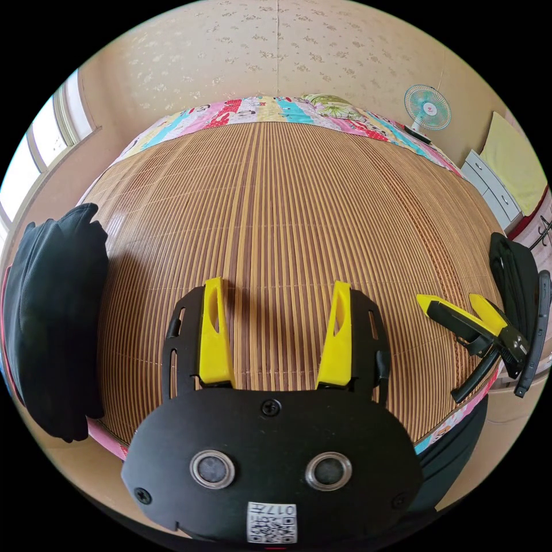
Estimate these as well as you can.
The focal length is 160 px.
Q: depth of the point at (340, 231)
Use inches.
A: 9.2 inches.
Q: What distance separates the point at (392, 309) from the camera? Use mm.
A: 189 millimeters.
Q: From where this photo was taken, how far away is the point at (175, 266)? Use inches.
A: 8.2 inches.
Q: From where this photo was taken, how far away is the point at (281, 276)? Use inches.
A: 8.1 inches.
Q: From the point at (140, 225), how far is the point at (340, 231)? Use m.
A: 0.383 meters.
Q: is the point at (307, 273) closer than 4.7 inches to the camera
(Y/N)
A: N.
